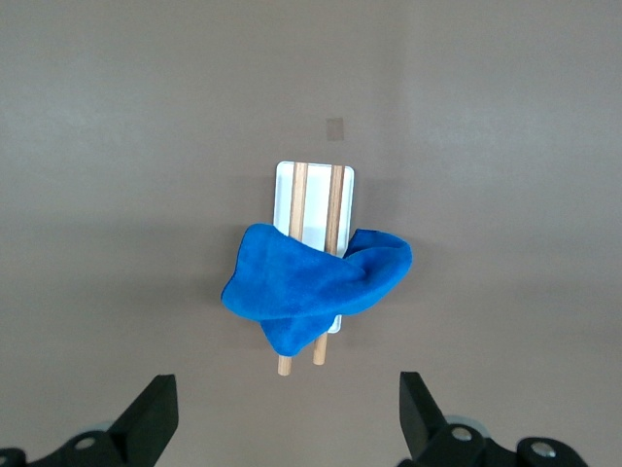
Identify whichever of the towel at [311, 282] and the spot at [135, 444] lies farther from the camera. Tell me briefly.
The towel at [311, 282] sits farther back.
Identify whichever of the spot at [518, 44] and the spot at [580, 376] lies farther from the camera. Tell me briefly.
The spot at [580, 376] sits farther back.
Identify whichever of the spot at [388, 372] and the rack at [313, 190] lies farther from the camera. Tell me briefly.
The spot at [388, 372] sits farther back.
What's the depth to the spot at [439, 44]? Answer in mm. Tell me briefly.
Somewhere near 495 mm.
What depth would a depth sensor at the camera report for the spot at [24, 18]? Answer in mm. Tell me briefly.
480 mm.
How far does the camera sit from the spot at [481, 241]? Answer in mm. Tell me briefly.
It's about 541 mm away.
